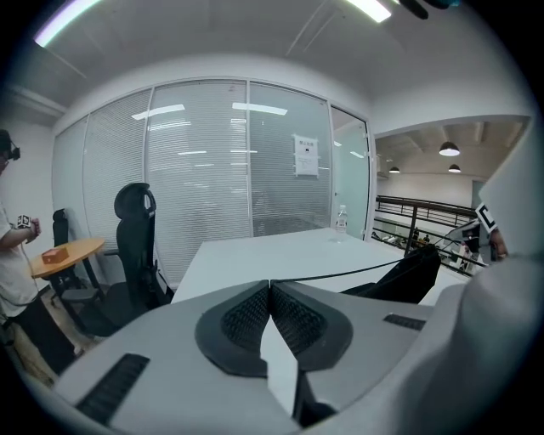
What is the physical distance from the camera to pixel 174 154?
39.14 inches

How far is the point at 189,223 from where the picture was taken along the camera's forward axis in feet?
3.81

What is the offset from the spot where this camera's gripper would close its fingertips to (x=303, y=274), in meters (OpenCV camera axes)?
(0.117, 0.158, 0.343)

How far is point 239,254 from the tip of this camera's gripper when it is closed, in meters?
0.56

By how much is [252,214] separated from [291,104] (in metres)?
1.40

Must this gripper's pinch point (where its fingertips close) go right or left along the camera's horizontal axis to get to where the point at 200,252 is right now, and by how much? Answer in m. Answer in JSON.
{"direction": "left", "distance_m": 0.390}

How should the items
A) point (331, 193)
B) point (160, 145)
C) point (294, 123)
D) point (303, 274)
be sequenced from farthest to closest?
point (331, 193)
point (294, 123)
point (160, 145)
point (303, 274)

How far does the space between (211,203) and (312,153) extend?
4.194 ft

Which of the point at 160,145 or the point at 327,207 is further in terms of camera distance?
the point at 327,207

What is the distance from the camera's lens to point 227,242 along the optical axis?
79.9 cm

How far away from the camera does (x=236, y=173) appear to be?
1212 millimetres

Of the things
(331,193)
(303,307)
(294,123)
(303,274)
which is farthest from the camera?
(331,193)

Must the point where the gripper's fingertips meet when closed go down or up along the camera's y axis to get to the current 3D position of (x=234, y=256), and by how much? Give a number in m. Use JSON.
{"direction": "down", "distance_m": 0.132}

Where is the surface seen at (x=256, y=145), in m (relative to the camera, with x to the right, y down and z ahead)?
(-0.138, -0.754, 1.212)

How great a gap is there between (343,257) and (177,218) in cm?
140.0

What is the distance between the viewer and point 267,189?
1334mm

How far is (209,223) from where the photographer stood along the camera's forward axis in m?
1.22

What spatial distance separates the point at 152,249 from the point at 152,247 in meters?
0.01

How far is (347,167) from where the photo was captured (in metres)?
1.73

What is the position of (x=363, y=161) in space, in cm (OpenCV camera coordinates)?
(157.9, -96.6, 178.4)

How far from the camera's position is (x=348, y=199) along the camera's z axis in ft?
6.07

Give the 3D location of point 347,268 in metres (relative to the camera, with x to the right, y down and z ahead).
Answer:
(0.318, 0.205, 0.461)

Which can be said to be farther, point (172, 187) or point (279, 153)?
point (279, 153)

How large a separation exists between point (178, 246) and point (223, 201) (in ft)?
2.20

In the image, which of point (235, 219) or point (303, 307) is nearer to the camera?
point (303, 307)

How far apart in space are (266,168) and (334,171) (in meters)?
0.93

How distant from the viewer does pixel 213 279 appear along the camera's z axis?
1.410 feet
